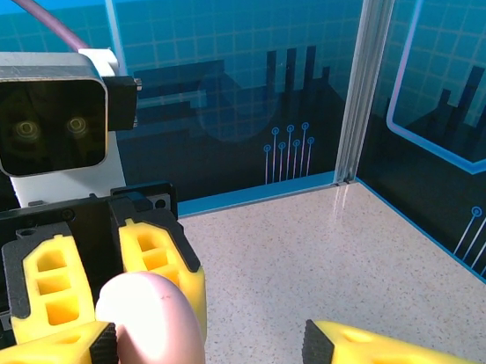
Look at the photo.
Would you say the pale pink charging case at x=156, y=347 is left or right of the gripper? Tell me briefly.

From what I can see, left.

